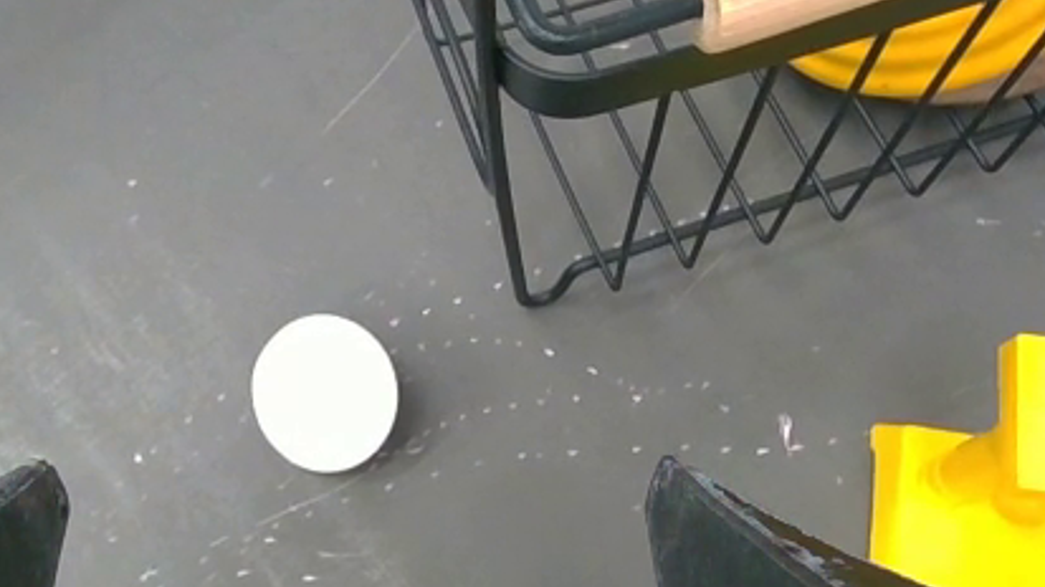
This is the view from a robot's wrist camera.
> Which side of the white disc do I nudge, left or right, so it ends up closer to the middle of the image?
Left.
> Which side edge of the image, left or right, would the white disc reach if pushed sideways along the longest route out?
Right.
